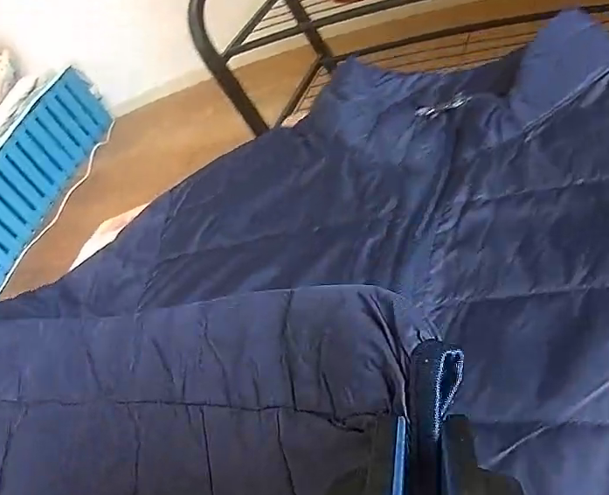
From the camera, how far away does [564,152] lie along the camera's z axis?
9.67 inches

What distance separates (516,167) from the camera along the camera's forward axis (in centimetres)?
25.8

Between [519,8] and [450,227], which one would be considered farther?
[519,8]

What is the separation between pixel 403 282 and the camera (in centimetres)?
24.9

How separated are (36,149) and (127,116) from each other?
350 millimetres

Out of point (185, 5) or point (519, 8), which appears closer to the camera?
point (519, 8)

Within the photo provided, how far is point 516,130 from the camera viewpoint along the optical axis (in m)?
0.273

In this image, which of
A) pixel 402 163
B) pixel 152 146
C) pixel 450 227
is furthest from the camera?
pixel 152 146

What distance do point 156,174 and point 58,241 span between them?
0.406 metres

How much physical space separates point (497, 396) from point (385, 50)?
3.373ft

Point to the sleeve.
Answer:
(182, 379)

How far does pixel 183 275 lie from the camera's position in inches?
14.43

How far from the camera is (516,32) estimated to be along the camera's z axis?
915mm

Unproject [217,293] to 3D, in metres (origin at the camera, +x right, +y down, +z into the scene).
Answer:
(-0.053, 0.027, 0.326)

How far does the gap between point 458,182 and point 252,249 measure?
0.433 feet

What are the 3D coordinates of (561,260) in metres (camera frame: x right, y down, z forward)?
(0.108, 0.005, 0.211)

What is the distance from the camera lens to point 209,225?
1.277 ft

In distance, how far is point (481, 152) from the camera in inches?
10.98
